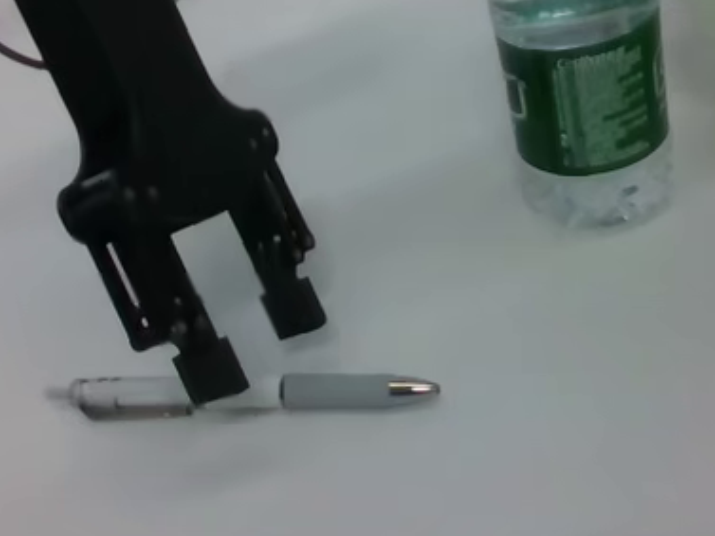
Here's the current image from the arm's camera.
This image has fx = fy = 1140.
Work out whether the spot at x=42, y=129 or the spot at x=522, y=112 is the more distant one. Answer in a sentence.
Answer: The spot at x=42, y=129 is the farther one.
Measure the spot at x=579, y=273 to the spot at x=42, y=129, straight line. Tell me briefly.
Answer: ~33cm
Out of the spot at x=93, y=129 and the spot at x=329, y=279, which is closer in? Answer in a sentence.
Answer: The spot at x=93, y=129 is nearer.
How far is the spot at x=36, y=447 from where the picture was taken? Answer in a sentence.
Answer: I'd estimate 42cm.
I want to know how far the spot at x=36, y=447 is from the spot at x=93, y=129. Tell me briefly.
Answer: About 13cm apart.
